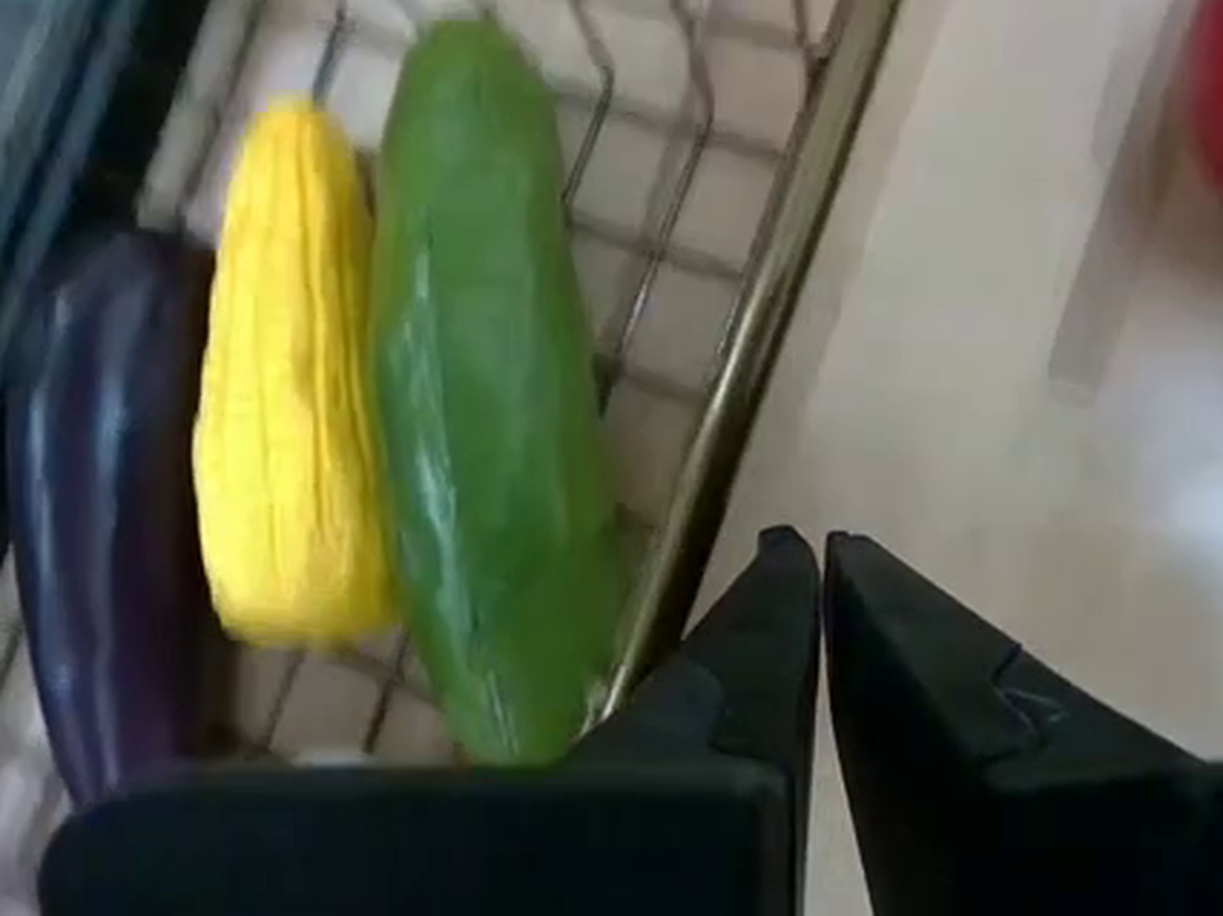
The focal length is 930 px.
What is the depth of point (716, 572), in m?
0.20
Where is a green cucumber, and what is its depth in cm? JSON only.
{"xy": [486, 394], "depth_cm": 17.2}
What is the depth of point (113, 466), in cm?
19.2
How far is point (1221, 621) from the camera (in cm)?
18.0
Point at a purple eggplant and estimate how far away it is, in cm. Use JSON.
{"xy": [110, 343], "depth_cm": 19.6}
